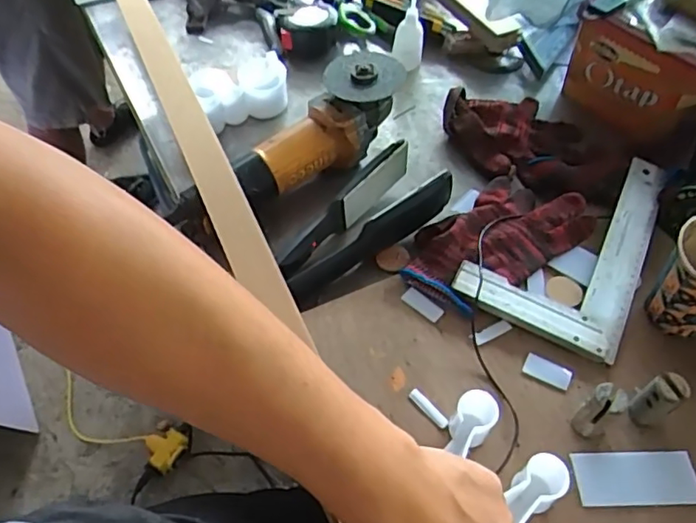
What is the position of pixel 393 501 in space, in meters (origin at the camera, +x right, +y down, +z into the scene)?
(0.022, 0.117, 0.277)

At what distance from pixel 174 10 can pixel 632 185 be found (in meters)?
0.661

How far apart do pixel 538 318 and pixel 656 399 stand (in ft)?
0.369

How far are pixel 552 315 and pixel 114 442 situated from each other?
3.308 ft

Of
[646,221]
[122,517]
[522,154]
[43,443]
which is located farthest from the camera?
[43,443]

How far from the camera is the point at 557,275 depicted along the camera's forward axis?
55.7 cm

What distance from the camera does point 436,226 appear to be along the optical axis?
580mm

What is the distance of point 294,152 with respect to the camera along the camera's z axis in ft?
1.974

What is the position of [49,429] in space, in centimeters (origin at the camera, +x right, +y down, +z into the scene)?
(-63.2, 35.5, 119.7)

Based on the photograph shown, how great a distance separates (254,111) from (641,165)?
449mm

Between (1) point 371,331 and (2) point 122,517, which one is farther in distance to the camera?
(1) point 371,331

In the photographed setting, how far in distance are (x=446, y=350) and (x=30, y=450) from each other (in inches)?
41.70

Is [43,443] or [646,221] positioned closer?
[646,221]

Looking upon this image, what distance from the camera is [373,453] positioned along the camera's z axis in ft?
0.907

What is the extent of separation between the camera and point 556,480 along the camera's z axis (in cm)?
40.4

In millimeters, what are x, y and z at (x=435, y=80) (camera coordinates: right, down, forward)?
(118, -244, 772)

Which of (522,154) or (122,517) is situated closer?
(122,517)

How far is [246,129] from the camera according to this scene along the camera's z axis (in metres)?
0.710

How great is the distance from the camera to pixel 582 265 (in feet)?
1.824

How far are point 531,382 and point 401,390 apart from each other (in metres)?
0.111

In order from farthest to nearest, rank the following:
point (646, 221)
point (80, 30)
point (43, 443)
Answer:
1. point (43, 443)
2. point (80, 30)
3. point (646, 221)

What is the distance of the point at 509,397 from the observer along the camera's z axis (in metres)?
0.479

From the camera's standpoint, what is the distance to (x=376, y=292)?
0.541 meters
